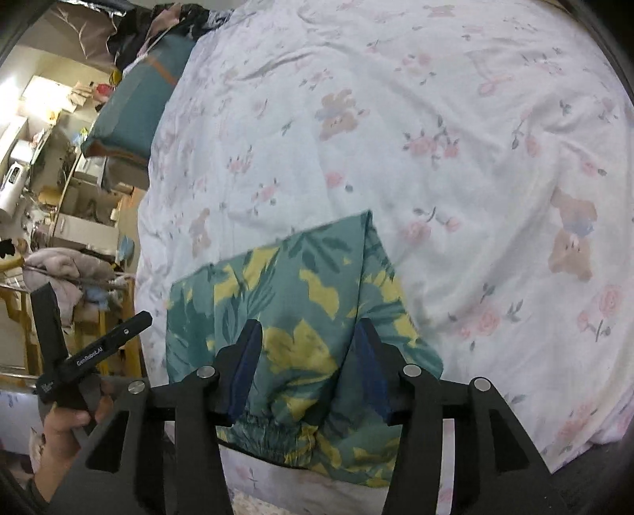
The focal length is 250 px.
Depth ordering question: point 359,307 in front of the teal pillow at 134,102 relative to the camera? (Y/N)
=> Y.
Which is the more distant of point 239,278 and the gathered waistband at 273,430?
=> Point 239,278, I'd say.
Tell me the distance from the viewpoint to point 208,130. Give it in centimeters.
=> 37.8 cm.
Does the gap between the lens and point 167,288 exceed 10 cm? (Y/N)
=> Y.
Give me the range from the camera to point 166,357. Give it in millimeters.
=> I'd estimate 225 mm.
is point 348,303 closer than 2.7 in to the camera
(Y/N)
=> N.
